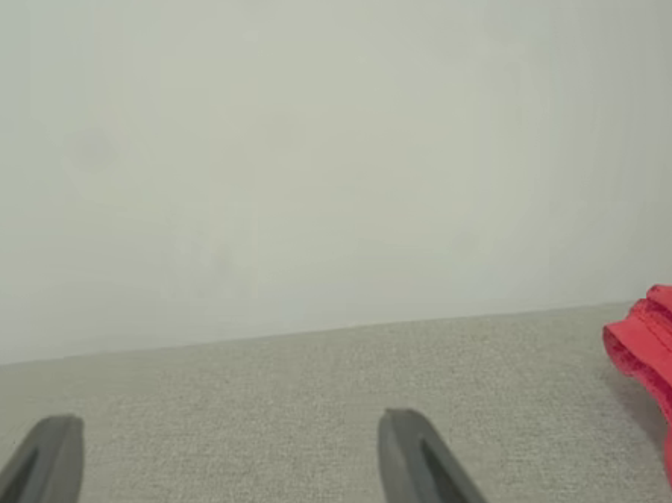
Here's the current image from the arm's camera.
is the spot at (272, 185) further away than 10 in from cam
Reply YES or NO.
YES
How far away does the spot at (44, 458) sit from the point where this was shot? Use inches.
approximately 3.7 in
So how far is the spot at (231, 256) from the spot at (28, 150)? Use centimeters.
approximately 17.2 cm
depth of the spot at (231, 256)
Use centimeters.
approximately 58.8 cm
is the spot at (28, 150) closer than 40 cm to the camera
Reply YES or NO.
NO
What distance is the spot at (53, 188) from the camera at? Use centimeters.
approximately 57.5 cm
